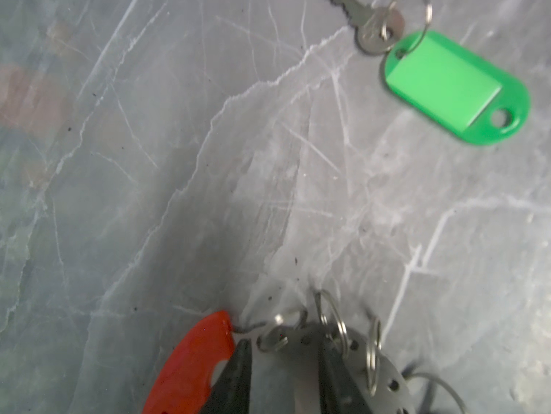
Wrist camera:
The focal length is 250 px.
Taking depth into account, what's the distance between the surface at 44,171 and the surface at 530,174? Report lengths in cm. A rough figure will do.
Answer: A string stretched from the surface at 44,171 to the surface at 530,174 would measure 26 cm.
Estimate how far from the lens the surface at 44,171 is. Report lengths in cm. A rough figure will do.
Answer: The surface at 44,171 appears at a camera distance of 18 cm.
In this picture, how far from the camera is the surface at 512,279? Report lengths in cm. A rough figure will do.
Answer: Looking through the camera, the surface at 512,279 is about 8 cm away.
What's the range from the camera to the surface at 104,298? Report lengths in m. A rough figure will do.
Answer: Relative to the camera, the surface at 104,298 sits at a depth of 0.15 m.
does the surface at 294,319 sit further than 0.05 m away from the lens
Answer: Yep.
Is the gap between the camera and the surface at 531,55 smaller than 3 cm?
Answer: Nope.
